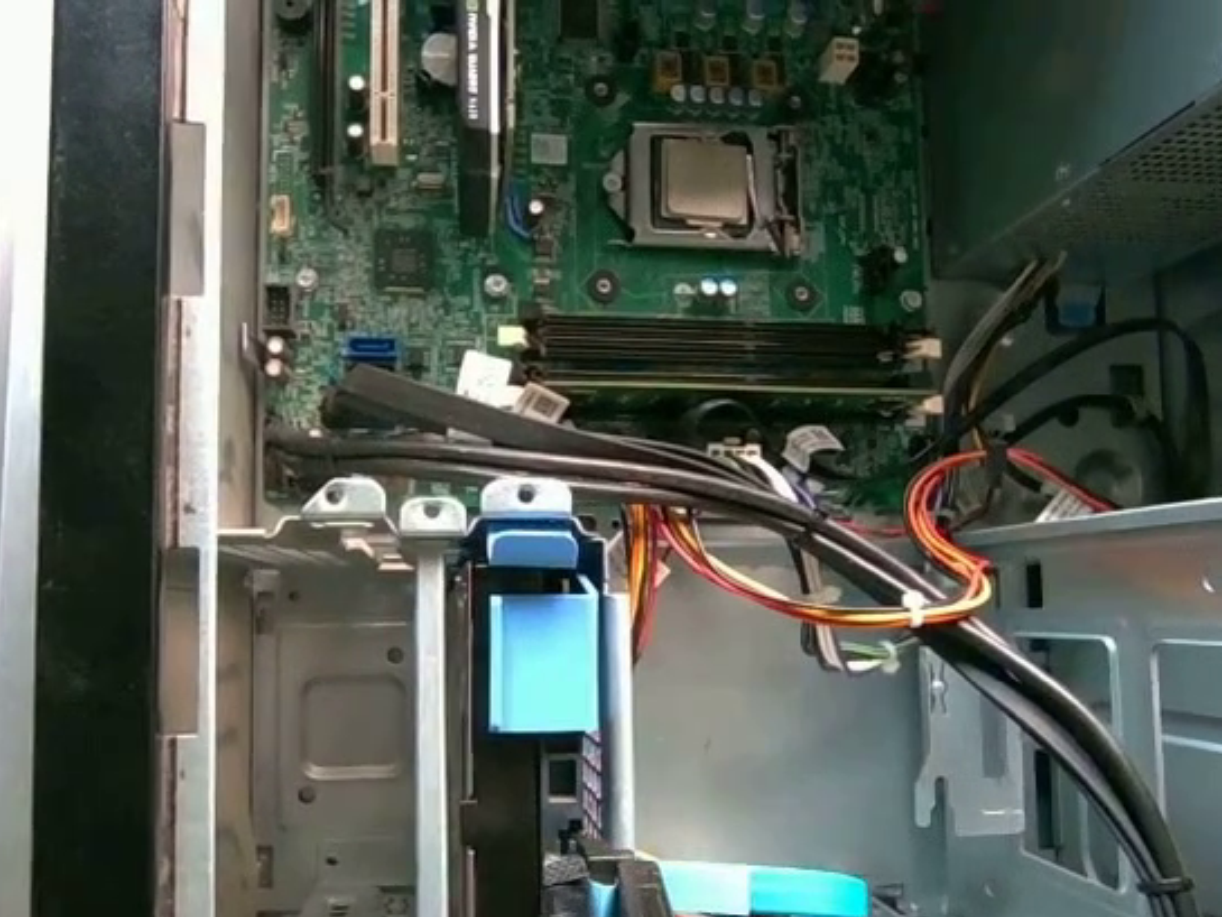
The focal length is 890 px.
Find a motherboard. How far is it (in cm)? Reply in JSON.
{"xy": [651, 202], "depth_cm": 32.0}
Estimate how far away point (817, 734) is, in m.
0.34
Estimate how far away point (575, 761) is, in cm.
17.3
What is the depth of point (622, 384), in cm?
29.4
